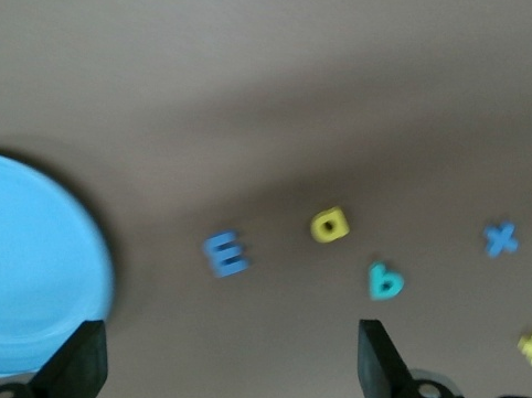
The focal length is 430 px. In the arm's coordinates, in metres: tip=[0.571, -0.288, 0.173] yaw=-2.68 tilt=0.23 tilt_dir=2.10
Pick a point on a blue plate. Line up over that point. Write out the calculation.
Blue plate: pixel (8, 267)
Going straight down, the gripper lands at: (243, 174)
Error right in the picture ~ -0.193 m
Error up in the picture ~ -0.072 m
Picture right, in the arm's axes = (cos(yaw), sin(yaw)) = (cos(-2.68), sin(-2.68)) = (-0.895, -0.445)
Picture up, in the arm's axes = (-sin(yaw), cos(yaw)) = (0.445, -0.895)
Move = error right * picture right + error up * picture up = -0.193 * (-0.895, -0.445) + (-0.072) * (0.445, -0.895) = (0.141, 0.150) m
Target = tip + move = (0.571, -0.288) + (0.141, 0.150) = (0.712, -0.138) m
Length of the move = sqrt(0.141**2 + 0.150**2) = 0.206 m
Already lined up (within 0.02 m)? 0.206 >= 0.02, so no
